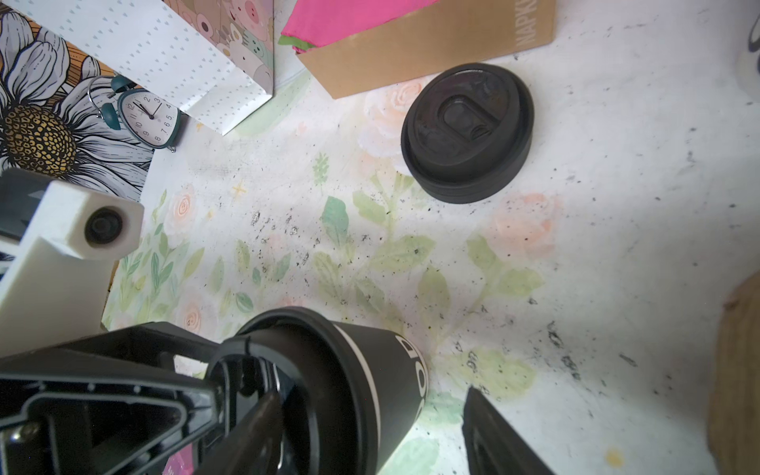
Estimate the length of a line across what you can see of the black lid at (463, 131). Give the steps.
True size ≈ 8.4 cm
Edges: (404, 122), (530, 143)
Size in the image = √((530 - 404)² + (143 - 122)²) = 128 px
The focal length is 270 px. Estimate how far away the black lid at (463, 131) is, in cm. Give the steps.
Distance from the camera = focal length · true size / size in the image = 270 · 8.4 / 128 = 17.7 cm
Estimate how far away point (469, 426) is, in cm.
8.5
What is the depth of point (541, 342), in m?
0.166
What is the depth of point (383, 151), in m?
0.250
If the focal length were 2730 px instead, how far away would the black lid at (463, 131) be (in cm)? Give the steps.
Distance from the camera = focal length · true size / size in the image = 2730 · 8.4 / 128 = 179.2 cm
